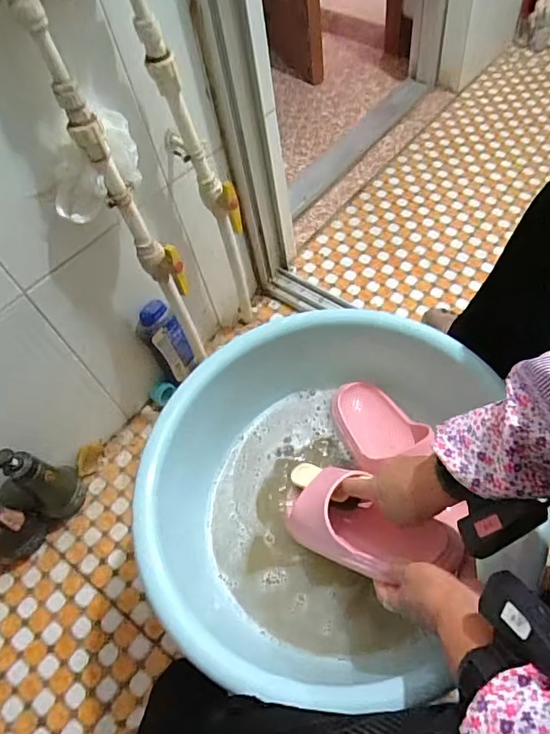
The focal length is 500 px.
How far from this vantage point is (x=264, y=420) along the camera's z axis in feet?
2.38

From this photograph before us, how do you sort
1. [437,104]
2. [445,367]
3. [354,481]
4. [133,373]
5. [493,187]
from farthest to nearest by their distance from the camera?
[437,104]
[493,187]
[133,373]
[445,367]
[354,481]

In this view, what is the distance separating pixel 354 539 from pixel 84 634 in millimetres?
453

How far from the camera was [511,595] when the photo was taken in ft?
1.05

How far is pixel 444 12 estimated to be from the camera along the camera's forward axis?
121.4cm

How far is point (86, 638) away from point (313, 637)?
0.38 metres

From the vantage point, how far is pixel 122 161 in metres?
0.61

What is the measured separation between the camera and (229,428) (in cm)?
73.0

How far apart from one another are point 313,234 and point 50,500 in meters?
0.75

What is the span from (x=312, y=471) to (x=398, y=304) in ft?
1.53

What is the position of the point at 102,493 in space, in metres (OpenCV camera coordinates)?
(-0.280, 0.211, 0.881)

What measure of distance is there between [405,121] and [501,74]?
12.32 inches

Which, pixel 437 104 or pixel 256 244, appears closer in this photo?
pixel 256 244

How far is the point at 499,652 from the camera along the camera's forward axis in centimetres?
32.0

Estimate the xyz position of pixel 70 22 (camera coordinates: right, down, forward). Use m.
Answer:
(-0.213, -0.369, 0.562)

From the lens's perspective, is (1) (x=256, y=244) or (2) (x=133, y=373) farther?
(1) (x=256, y=244)

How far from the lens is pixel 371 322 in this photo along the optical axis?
63.6cm

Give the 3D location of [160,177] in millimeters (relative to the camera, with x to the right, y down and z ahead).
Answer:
(-157, -271, 732)

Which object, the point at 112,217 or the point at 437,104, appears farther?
the point at 437,104

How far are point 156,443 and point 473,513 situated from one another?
35.3 centimetres

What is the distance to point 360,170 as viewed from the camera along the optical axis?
1.21 meters

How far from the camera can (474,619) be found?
363 mm

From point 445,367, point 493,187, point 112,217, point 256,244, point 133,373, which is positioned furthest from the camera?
point 493,187
